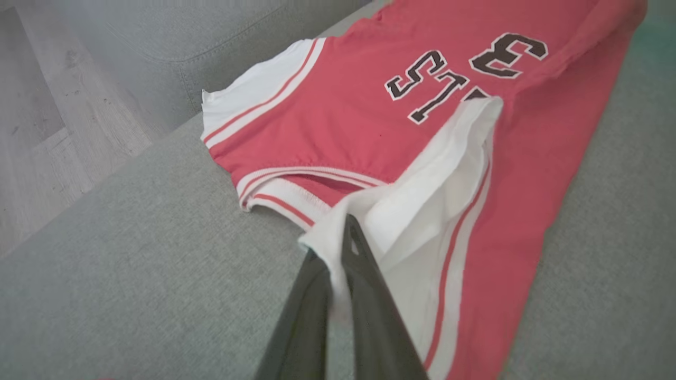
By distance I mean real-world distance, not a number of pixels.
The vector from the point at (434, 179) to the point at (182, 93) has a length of 15.1 inches.
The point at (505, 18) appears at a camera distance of 9.6 inches.
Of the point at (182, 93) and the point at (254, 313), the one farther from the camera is the point at (182, 93).
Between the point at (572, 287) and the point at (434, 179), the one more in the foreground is the point at (434, 179).
